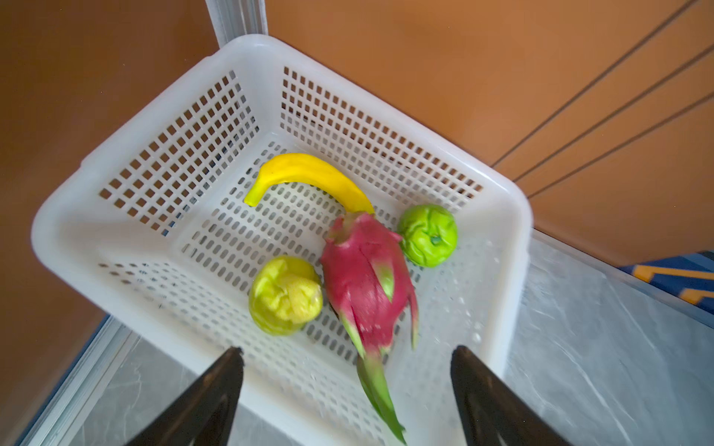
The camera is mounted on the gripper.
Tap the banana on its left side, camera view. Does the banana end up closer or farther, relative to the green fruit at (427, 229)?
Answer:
closer
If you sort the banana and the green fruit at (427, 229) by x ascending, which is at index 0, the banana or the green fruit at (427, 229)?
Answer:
the banana
